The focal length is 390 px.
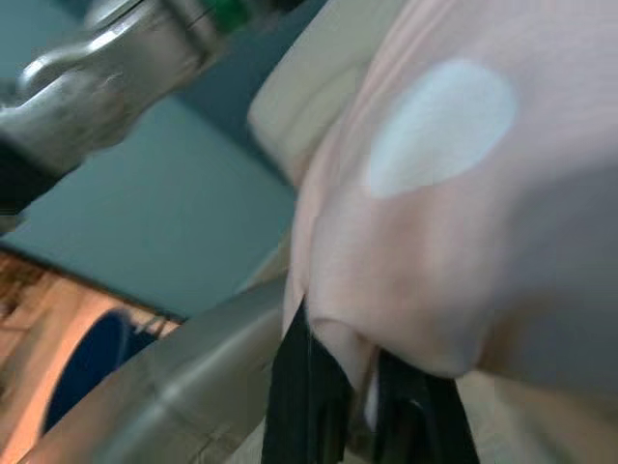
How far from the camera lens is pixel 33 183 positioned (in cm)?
21.8

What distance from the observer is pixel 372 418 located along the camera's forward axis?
7.0 cm

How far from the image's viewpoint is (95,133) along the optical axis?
21.6 centimetres

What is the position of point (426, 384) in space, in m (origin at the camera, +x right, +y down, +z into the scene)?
(0.019, 0.026, 0.064)

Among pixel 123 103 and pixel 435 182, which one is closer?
pixel 435 182

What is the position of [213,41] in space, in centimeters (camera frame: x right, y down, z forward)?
(-5.3, -10.2, 21.3)

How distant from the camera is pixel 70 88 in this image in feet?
0.656

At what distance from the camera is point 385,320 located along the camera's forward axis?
0.212 feet

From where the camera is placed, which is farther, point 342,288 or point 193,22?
point 193,22

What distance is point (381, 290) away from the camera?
0.063 meters

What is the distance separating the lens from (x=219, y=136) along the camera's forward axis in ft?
2.766

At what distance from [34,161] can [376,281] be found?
0.221 metres

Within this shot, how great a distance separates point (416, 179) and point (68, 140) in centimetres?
21.5

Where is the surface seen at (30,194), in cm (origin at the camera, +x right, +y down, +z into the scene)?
(-16.3, -1.9, 22.6)

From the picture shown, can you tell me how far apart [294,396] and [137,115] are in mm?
210

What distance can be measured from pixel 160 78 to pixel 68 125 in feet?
0.178

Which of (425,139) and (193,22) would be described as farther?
(193,22)

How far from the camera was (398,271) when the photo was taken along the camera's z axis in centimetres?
6.2

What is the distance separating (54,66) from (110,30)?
0.034m

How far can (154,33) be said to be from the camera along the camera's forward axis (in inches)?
7.89

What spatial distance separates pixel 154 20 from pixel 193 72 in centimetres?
3.1
